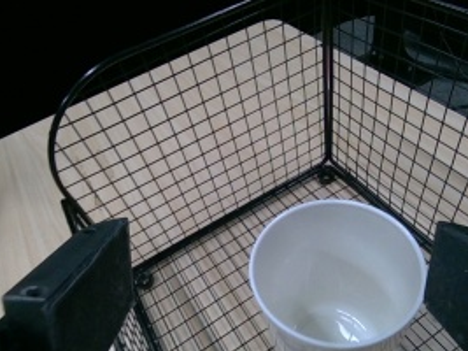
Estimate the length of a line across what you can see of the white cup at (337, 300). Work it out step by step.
Physical span ~ 6.8 cm
Opposite edges: (253, 252), (401, 336)
Span in pixels = sqrt((401 - 253)**2 + (336 - 252)**2) = 170 px
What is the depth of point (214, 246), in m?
0.31
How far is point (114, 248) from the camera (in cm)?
7.7
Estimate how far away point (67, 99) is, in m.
0.20
